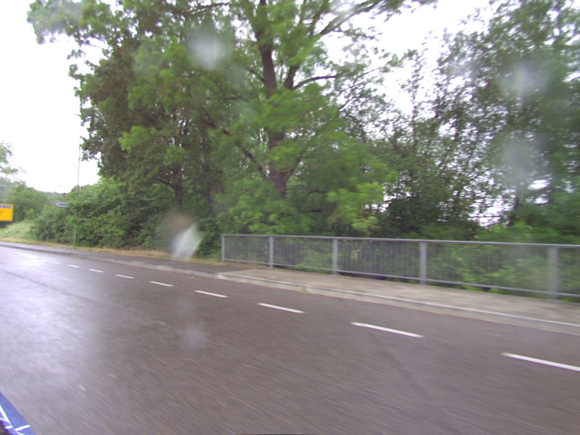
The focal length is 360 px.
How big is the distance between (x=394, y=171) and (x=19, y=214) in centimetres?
5630

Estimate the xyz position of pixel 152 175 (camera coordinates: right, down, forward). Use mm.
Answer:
(-5436, -1625, 14145)

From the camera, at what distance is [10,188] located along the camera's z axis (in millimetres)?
55261

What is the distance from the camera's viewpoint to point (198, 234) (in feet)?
50.3

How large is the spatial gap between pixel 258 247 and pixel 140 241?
978 cm

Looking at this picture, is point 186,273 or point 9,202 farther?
point 9,202

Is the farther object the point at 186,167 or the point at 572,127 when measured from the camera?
the point at 186,167

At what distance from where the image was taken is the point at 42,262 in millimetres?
13963

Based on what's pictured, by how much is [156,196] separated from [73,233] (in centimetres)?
577

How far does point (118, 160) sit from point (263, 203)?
9.61 metres

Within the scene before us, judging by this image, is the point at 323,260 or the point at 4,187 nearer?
the point at 323,260

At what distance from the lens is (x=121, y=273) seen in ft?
35.4

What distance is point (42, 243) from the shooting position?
2545cm

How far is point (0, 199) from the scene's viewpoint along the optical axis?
2140 inches

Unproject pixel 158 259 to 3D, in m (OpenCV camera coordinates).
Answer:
(-5.14, 1.60, 14.01)

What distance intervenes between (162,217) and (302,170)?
8743mm

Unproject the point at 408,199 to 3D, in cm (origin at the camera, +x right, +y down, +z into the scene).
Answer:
(490, -71, 1509)

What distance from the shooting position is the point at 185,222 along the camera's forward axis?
1687cm

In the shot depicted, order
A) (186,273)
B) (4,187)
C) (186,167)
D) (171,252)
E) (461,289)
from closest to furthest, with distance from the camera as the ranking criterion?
1. (186,273)
2. (461,289)
3. (186,167)
4. (171,252)
5. (4,187)

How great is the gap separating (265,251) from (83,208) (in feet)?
62.0

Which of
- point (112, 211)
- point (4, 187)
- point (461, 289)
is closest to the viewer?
point (461, 289)

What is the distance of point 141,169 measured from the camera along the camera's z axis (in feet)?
51.4

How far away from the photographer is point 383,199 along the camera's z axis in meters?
10.1
